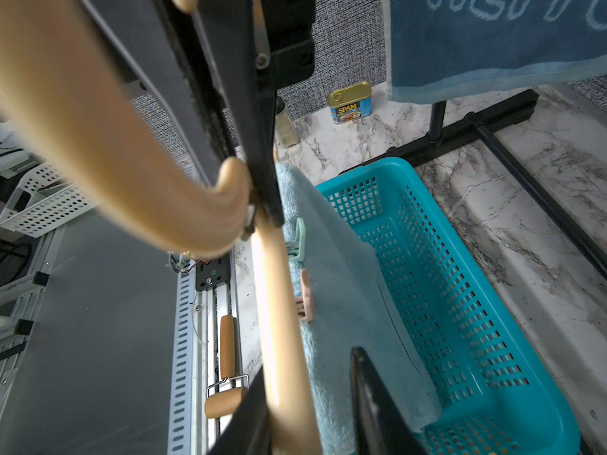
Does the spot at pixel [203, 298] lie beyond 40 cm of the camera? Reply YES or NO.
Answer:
YES
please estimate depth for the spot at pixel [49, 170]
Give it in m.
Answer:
0.796 m
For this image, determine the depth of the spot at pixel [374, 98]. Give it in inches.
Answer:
24.1 in
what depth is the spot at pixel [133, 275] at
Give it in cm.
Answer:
58.9 cm
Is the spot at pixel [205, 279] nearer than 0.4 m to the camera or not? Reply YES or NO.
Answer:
NO
